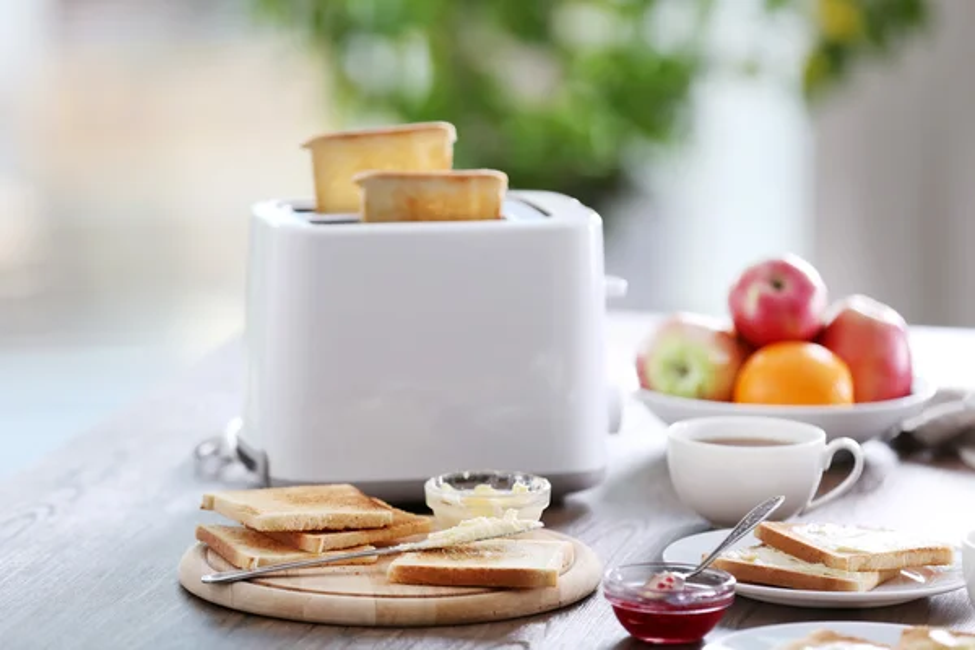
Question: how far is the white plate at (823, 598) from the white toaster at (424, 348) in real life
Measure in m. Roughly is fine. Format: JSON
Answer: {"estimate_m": 0.4}

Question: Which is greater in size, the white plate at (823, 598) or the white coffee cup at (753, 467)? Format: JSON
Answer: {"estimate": "white plate"}

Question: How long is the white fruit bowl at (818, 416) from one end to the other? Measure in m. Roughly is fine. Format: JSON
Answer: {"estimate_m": 0.2}

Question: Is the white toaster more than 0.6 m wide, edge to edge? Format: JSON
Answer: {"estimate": false}

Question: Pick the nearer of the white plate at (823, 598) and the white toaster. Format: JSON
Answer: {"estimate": "white plate"}

